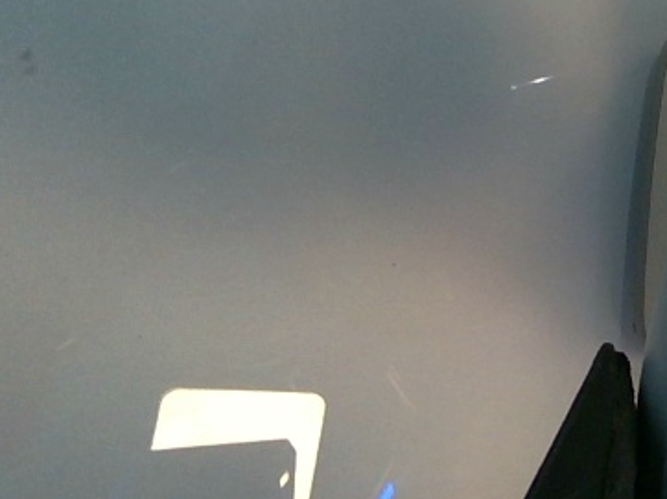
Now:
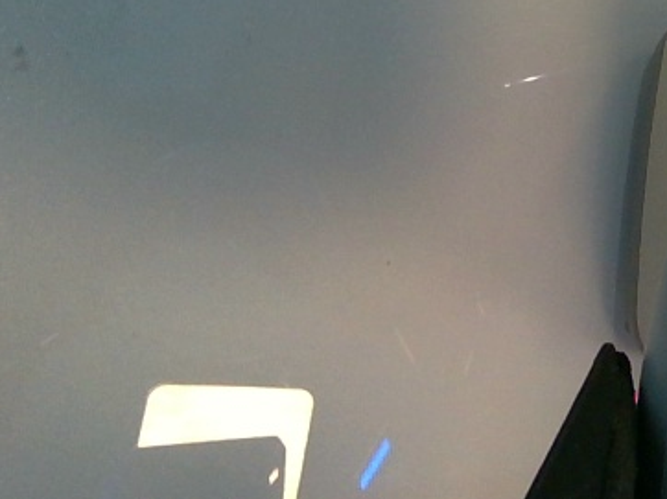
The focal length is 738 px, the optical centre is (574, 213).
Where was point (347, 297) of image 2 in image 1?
[355, 300]
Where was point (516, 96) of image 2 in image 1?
[523, 98]
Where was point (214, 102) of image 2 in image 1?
[222, 106]
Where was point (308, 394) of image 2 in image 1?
[320, 398]
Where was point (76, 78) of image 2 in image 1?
[85, 83]
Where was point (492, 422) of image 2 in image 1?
[501, 424]
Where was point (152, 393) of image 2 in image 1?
[165, 397]
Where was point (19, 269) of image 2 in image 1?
[30, 274]
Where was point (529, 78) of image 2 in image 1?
[536, 80]
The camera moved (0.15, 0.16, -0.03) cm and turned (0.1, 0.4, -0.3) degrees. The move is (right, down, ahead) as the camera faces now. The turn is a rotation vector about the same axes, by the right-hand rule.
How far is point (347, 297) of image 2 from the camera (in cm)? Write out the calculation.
In image 1: (355, 300)
Lens distortion: small
With the camera's turn undone = (355, 300) rotated by (-0.1, -0.4, 0.3) degrees = (349, 300)
Shift in y = 300 - 297 = 3 px, too small to triangulate
Depth by eye ~ 38.4 cm
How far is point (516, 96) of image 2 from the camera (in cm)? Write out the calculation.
In image 1: (523, 98)
Lens distortion: small
With the camera's turn undone = (523, 98) rotated by (-0.1, -0.4, 0.3) degrees = (518, 99)
Shift in y = 99 - 96 = 3 px, too small to triangulate
Depth by eye ~ 45.0 cm
